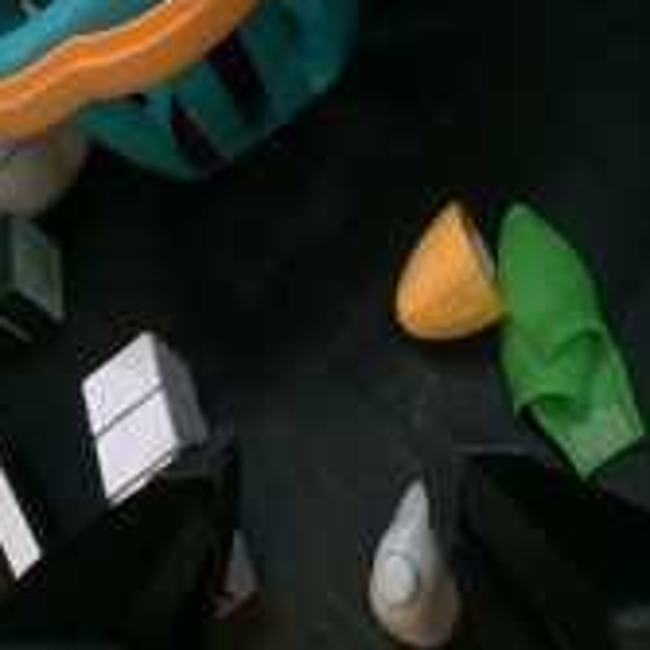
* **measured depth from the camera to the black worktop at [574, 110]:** 271 mm
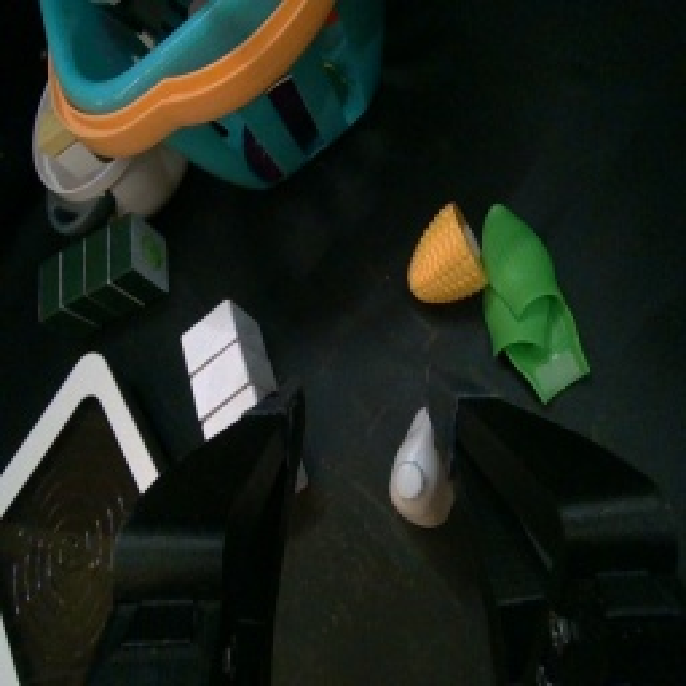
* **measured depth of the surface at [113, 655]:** 65 mm
